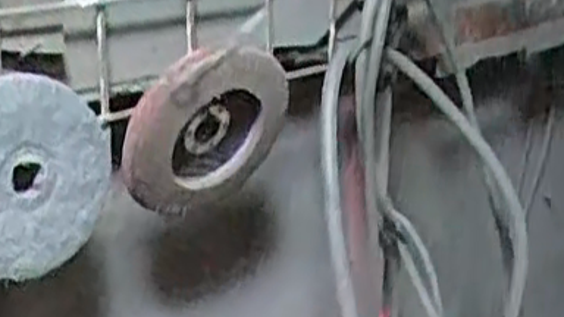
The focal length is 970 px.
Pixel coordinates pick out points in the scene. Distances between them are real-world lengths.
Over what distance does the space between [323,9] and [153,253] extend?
0.171m

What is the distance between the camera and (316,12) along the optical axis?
0.555 meters

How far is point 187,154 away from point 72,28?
8.8 centimetres

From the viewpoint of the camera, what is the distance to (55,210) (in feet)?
1.405

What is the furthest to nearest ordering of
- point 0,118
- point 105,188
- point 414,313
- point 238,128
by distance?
point 414,313, point 238,128, point 105,188, point 0,118

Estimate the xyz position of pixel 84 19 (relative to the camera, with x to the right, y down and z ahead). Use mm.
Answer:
(-90, -63, 444)

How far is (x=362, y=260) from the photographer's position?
0.697 metres

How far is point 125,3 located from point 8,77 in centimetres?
7.0

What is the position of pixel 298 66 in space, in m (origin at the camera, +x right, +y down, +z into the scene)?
(0.010, -0.053, 0.556)

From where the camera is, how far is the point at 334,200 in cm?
54.2

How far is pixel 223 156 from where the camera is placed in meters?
0.511

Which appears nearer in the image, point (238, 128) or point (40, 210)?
point (40, 210)

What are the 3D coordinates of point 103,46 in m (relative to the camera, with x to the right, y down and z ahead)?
(-0.083, -0.053, 0.456)

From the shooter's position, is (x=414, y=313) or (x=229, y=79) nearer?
(x=229, y=79)

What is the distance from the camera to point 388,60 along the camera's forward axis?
59.8 centimetres

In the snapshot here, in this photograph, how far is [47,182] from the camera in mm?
425

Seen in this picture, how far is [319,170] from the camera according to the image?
1.991 feet

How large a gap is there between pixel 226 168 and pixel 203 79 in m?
0.075

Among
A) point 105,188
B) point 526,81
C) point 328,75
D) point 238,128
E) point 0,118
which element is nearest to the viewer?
point 0,118

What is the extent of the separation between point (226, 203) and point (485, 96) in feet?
1.196

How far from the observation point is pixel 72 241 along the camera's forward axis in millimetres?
434

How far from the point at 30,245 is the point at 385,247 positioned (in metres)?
0.329

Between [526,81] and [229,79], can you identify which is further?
[526,81]
